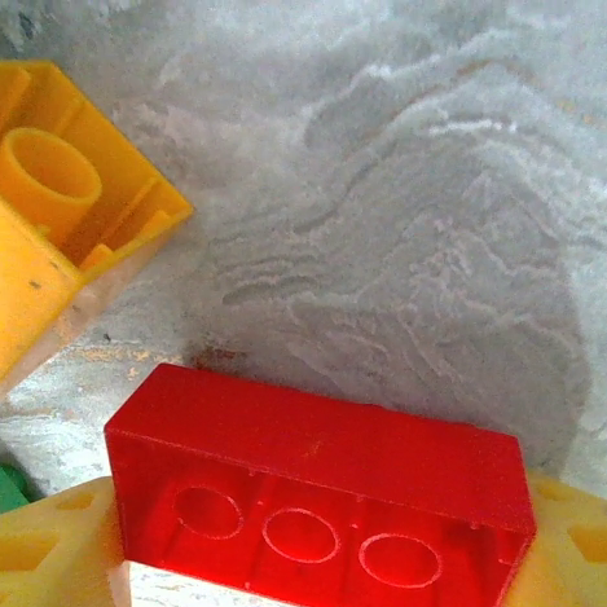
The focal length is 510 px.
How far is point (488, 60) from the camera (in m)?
0.065
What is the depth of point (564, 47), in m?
0.063
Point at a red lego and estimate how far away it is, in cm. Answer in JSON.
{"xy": [328, 505], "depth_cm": 7.6}
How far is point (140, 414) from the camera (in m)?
0.079
